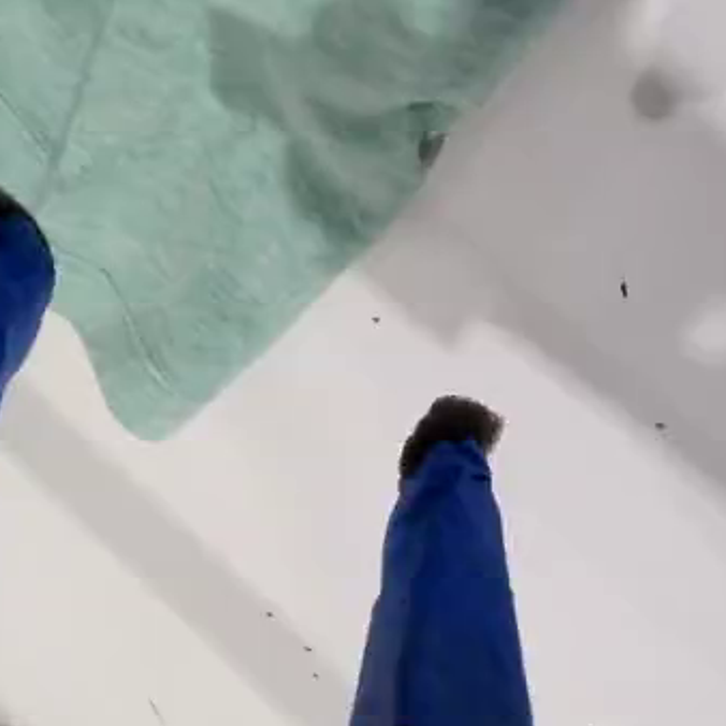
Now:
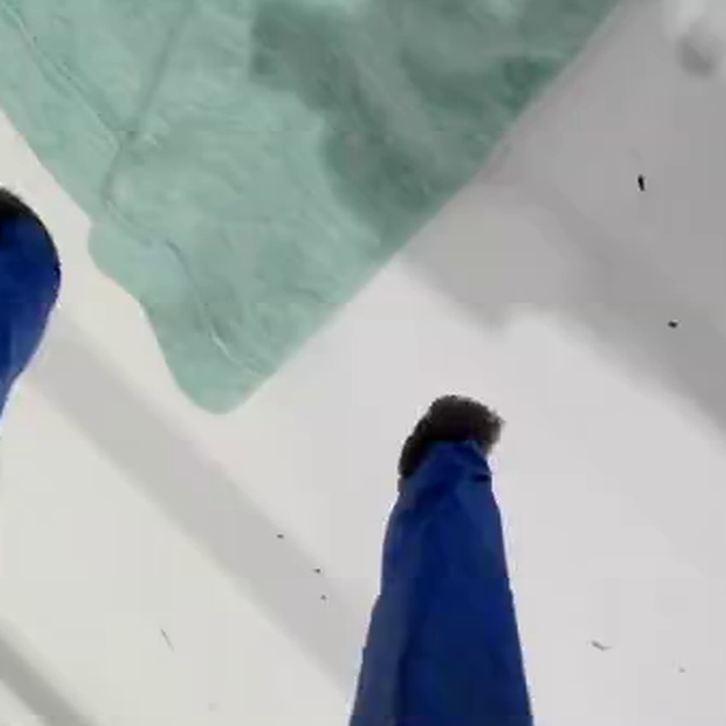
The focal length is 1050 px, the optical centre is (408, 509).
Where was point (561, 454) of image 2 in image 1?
[551, 549]
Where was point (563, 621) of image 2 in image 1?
[558, 709]
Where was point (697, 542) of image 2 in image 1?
[689, 636]
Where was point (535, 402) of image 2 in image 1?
[524, 499]
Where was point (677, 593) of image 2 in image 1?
[671, 685]
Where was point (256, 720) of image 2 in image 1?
out of view
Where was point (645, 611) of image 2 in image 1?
[639, 701]
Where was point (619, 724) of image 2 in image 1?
out of view
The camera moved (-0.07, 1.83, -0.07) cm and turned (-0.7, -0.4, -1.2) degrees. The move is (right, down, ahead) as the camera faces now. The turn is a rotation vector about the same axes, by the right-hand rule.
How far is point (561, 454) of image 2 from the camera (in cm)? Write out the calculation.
In image 1: (551, 549)
Lens distortion: small
Without the rotation = (551, 549) rotated by (0.7, 0.4, 1.2) degrees = (558, 539)
Disparity in y = 539 − 454 = 85 px
Pixels from centre = 539 − 509 = 30 px
Depth = (focal length × move down − pixels from centre × move ahead) ÷ disparity = (1050 × 1.83 − 30 × (-0.07)) ÷ 85 = (1921.5 − (-2.1)) ÷ 85 = 1923.6 ÷ 85 = 22.6 cm
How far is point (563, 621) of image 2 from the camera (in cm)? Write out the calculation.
In image 1: (558, 709)
Lens distortion: small
Without the rotation = (558, 709) rotated by (0.7, 0.4, 1.2) degrees = (561, 699)
Disparity in y = 699 − 621 = 78 px
Pixels from centre = 699 − 509 = 190 px
Depth = (focal length × move down − pixels from centre × move ahead) ÷ disparity = (1050 × 1.83 − 190 × (-0.07)) ÷ 78 = (1921.5 − (-13.3)) ÷ 78 = 1934.8 ÷ 78 = 24.8 cm
